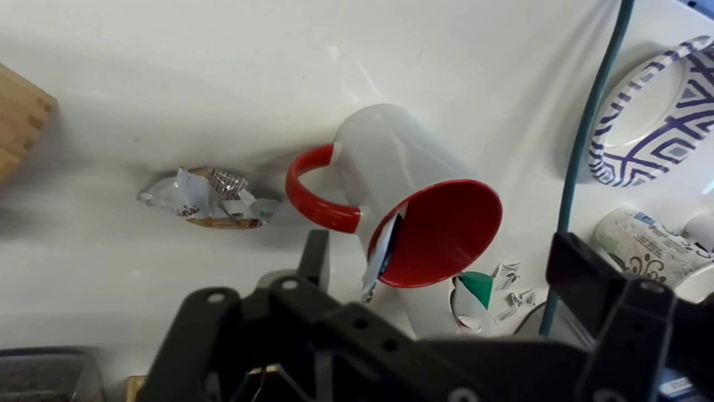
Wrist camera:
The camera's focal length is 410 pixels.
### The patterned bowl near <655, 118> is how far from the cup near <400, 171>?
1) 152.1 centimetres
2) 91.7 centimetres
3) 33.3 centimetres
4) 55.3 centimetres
3)

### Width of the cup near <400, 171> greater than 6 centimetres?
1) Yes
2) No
1)

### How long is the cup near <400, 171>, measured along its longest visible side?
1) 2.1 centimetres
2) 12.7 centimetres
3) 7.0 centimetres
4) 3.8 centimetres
2)

